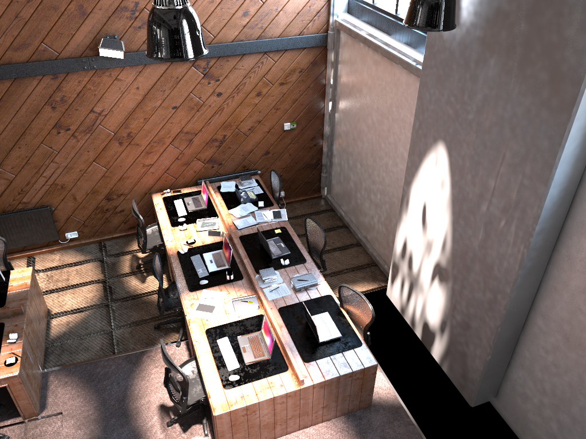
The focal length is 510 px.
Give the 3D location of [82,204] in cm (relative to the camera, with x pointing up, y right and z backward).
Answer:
(22, -319, -769)

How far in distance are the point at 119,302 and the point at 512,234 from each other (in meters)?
5.11

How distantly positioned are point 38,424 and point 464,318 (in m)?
4.68

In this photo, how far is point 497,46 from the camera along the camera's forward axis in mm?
4119

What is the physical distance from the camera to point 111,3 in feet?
20.8

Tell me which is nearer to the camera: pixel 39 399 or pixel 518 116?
pixel 518 116

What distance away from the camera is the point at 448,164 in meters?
5.06

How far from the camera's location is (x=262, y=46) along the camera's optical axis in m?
7.29

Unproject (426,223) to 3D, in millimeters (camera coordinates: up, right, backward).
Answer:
(-41, 1488, -5651)

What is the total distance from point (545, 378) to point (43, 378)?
5.46 metres

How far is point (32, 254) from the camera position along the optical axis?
7773 mm

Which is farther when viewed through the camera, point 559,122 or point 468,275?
point 468,275

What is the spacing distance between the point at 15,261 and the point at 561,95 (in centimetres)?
749

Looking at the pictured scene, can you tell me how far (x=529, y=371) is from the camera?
5029 millimetres

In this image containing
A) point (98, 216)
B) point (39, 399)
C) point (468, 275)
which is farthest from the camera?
point (98, 216)

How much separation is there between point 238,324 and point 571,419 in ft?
11.1

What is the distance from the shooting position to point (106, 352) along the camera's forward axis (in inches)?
247

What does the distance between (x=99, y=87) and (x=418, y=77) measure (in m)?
4.19

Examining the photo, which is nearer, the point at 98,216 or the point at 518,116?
the point at 518,116

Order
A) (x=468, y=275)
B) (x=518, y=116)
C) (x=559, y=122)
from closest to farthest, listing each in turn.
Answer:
(x=559, y=122) → (x=518, y=116) → (x=468, y=275)

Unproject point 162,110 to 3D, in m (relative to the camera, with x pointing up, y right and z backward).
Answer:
(1.57, -1.88, -7.33)

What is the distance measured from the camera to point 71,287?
7233mm

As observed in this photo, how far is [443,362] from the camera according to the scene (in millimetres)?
5902
